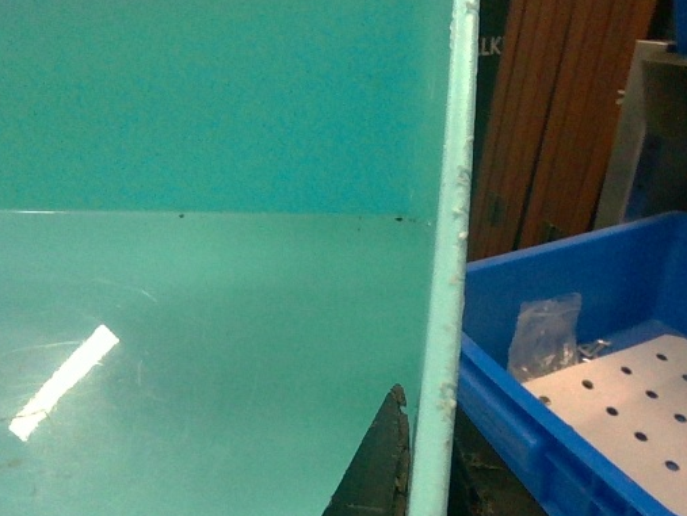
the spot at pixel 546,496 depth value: 371 millimeters.
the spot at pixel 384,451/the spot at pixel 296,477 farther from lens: The spot at pixel 296,477.
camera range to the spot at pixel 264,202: 200 millimeters.
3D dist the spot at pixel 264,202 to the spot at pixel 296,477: 96 millimeters.
